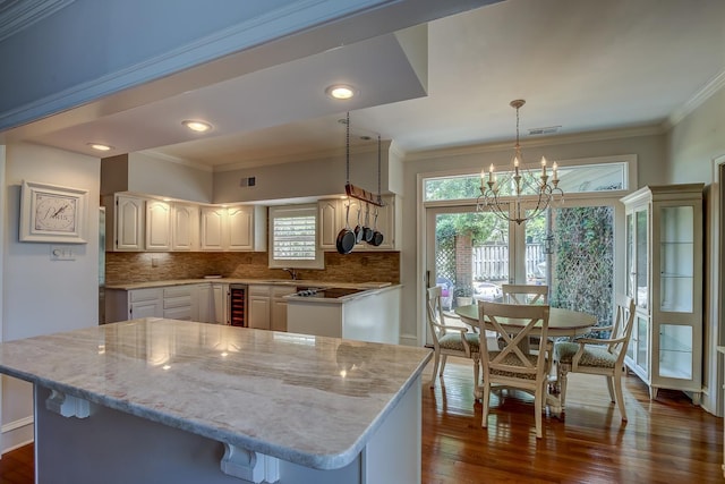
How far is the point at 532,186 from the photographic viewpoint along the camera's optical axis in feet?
14.1

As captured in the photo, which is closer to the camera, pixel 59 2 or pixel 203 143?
pixel 59 2

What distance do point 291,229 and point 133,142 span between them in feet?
9.41

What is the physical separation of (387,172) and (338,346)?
121 inches

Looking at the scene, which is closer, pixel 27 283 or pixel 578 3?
pixel 578 3

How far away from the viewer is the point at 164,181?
4.68 metres

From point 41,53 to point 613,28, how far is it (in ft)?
10.6

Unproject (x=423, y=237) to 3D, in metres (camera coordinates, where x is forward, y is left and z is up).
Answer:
(4.74, -0.84, 0.06)

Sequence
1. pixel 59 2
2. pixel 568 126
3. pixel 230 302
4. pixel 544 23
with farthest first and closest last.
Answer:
pixel 230 302
pixel 568 126
pixel 544 23
pixel 59 2

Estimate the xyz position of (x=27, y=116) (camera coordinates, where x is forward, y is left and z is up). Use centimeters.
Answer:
(178, 174, 65)

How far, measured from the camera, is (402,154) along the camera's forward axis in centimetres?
479

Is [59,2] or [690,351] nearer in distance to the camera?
[59,2]

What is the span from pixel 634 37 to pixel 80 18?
316 centimetres

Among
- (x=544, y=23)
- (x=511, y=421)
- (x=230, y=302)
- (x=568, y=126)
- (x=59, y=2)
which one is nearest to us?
(x=59, y=2)

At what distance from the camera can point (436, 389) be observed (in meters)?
3.37

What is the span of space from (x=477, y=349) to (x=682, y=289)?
197 cm

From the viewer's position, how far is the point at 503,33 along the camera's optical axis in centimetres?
217

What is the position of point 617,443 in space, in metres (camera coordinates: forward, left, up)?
(2.42, -1.81, -1.43)

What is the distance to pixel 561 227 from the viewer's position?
4.23 metres

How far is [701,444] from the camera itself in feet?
7.91

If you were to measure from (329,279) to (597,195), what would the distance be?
362 centimetres

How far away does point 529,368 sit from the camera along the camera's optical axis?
2.56 metres

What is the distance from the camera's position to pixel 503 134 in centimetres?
406
